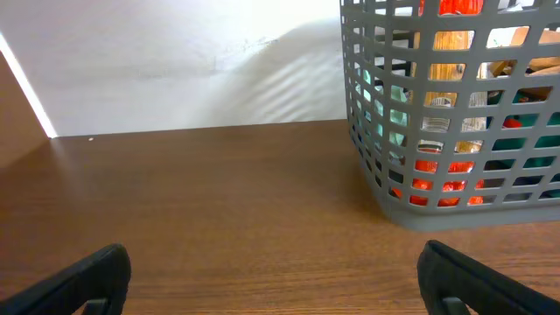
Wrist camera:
Query: Find out if the white wall @ [176, 61] is farther than 100 centimetres from the camera
(yes/no)
Result: no
Query: whether the spot at [132, 178] is farther from the viewer than the spot at [251, 134]
(yes/no)
Result: no
Query: I'd like the distance from the camera to the spot at [310, 17].
Result: 52.2 centimetres
